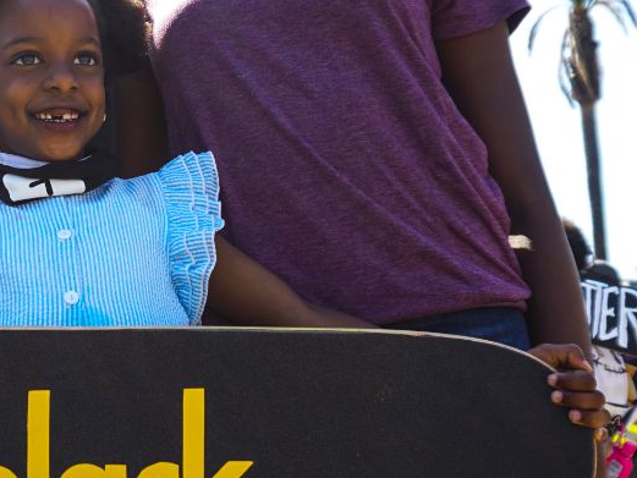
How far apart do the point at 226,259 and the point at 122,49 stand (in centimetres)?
43

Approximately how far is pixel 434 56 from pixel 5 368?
762 millimetres

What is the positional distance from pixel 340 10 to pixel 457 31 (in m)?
0.18

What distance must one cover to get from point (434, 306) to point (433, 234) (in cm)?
10

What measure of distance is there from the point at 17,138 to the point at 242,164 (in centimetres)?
36

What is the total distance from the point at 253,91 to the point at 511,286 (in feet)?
1.44

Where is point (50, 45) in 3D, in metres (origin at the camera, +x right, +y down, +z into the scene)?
(-0.40, -0.29, 1.97)

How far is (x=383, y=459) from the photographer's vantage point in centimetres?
169

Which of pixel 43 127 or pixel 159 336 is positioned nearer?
pixel 159 336

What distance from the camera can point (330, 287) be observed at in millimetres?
1867

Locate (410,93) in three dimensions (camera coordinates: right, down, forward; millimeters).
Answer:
(121, -199, 1851)

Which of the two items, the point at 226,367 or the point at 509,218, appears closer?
the point at 226,367

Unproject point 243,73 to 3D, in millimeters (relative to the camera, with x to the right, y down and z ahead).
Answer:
(-105, -233, 1878)

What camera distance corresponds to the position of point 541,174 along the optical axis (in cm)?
195

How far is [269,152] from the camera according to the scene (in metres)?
1.88

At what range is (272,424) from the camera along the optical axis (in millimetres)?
1645

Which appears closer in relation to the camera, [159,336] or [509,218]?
[159,336]

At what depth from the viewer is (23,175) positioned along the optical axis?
191 cm

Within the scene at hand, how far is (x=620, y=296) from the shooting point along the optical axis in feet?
18.1

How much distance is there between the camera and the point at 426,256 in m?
1.84

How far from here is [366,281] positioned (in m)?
1.85
